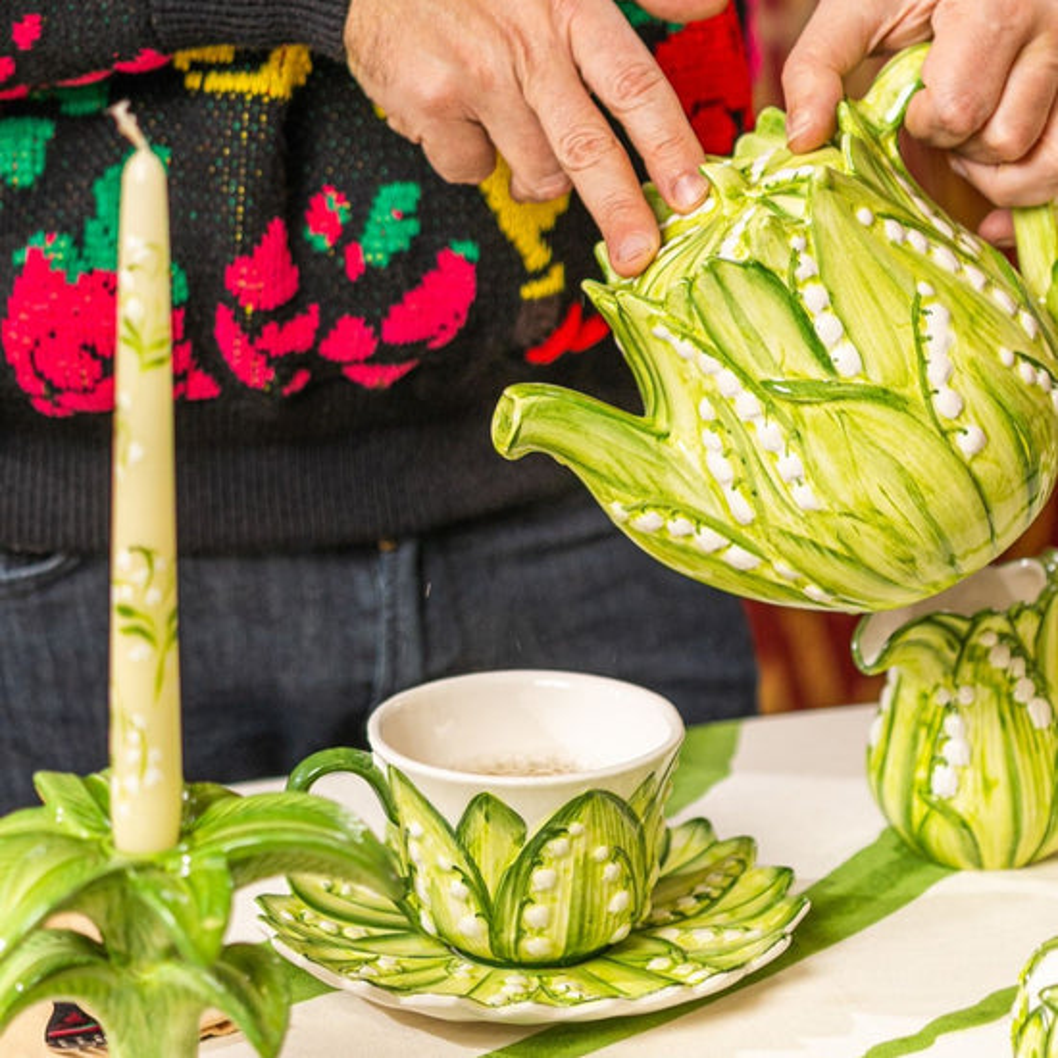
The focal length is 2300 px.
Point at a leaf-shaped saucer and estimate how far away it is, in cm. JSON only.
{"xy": [616, 982], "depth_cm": 75.3}
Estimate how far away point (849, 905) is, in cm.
83.2
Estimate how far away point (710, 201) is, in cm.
76.4
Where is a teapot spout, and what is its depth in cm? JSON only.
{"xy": [578, 435], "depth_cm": 74.2}
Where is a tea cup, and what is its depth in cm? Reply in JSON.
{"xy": [520, 808], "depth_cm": 74.9}
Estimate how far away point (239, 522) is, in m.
1.068
